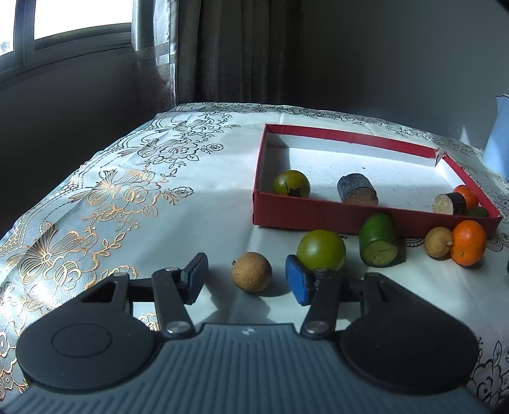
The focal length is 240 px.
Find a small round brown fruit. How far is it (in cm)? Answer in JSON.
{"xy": [251, 271], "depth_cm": 13.9}
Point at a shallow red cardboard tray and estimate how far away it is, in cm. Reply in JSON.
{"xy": [318, 215], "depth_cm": 18.1}
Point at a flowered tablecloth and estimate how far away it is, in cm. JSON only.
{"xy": [127, 197], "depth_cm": 22.9}
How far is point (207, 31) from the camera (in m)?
0.562
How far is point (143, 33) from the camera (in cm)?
52.4
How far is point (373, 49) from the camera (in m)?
0.882
